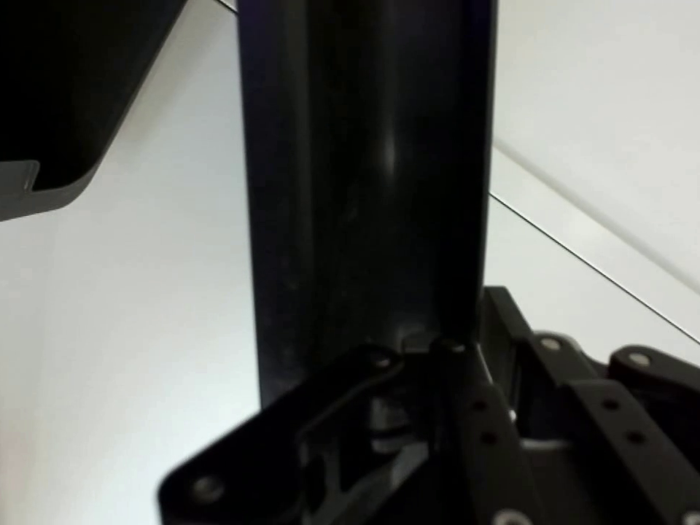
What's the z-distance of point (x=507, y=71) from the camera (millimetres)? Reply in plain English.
Measured from the camera, point (x=507, y=71) is 622 mm away.

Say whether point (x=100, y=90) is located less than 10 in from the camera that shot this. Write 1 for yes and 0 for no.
0

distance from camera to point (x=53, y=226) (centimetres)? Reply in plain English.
From the viewpoint of this photo, point (x=53, y=226) is 68.5 cm away.

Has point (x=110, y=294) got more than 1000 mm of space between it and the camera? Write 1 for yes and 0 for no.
0

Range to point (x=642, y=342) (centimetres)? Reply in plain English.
In camera coordinates, point (x=642, y=342) has a depth of 66.2 cm.

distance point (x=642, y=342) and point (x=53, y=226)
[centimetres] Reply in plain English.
Straight-line distance, point (x=642, y=342) to point (x=53, y=226): 75.3 cm.

